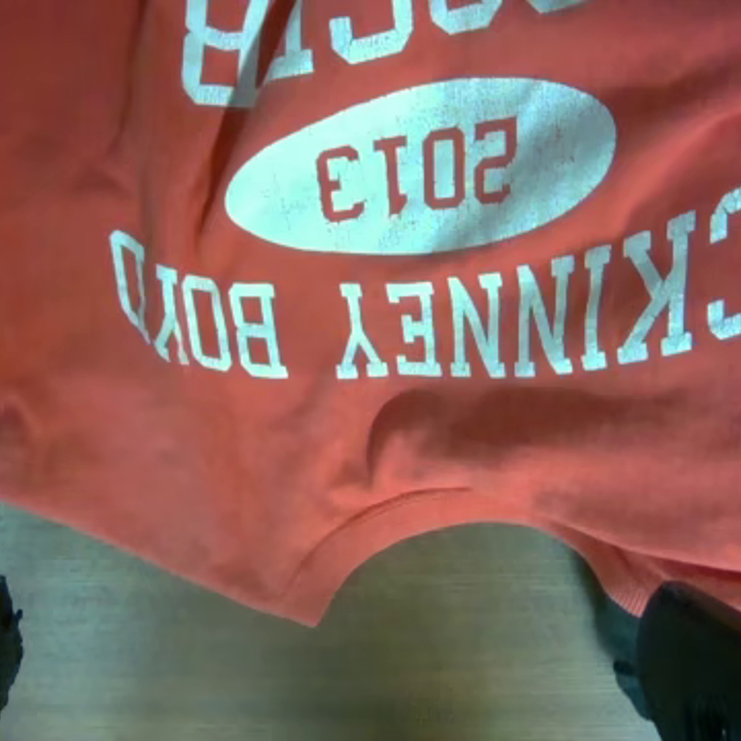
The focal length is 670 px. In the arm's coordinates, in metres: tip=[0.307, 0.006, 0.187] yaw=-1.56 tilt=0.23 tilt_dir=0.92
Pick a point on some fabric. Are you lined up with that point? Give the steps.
Fabric: pixel (340, 276)
Going straight down, the gripper lands at: (413, 334)
Error right in the image ≈ -0.028 m
Error up in the image ≈ 0.021 m
Image right, in the arm's axes = (cos(yaw), sin(yaw)) = (cos(-1.56), sin(-1.56)) = (0.011, -1.000)
Image up, in the arm's axes = (-sin(yaw), cos(yaw)) = (1.000, 0.011)
Move = error right · image right + error up · image up = -0.028 · (0.011, -1.000) + 0.021 · (1.000, 0.011) = (0.021, 0.028) m
Target = tip + move = (0.307, 0.006) + (0.021, 0.028) = (0.328, 0.034) m
Length of the move = √(0.021² + 0.028²) = 0.035 m
Lined up (within 0.02 m)? 0.035 ≥ 0.02, so no
